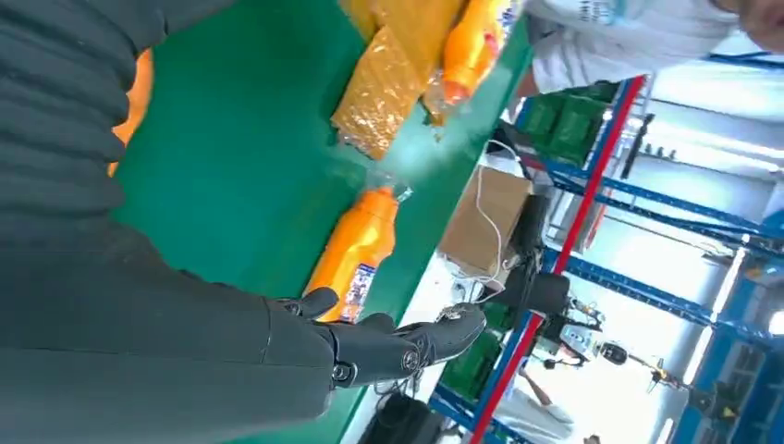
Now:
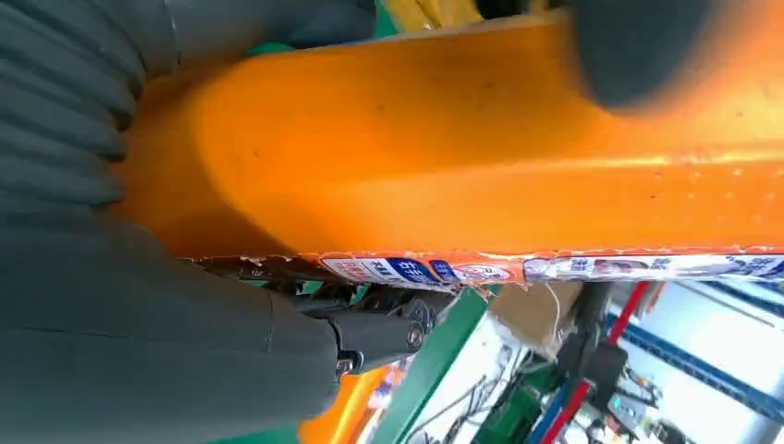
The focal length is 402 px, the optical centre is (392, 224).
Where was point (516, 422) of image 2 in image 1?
[479, 361]
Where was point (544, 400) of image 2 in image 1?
[503, 340]
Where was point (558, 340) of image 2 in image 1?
[504, 269]
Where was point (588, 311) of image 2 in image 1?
[527, 237]
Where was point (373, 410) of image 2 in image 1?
hidden
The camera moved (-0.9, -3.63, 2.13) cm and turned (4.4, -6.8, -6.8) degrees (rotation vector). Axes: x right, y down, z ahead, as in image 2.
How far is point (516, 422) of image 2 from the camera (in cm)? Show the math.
In image 1: (479, 361)
Lens distortion: small
With the camera's turn undone = (479, 361) rotated by (-4.4, 6.8, 6.8) degrees = (514, 414)
Parallax in y = 414 - 422 = -8 px, too small to triangulate
Depth ~ 228.1 cm
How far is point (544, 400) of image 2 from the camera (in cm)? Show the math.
In image 1: (503, 340)
Lens distortion: small
With the camera's turn undone = (503, 340) rotated by (-4.4, 6.8, 6.8) degrees = (542, 396)
Parallax in y = 396 - 400 = -4 px, too small to triangulate
Depth ~ 233.3 cm
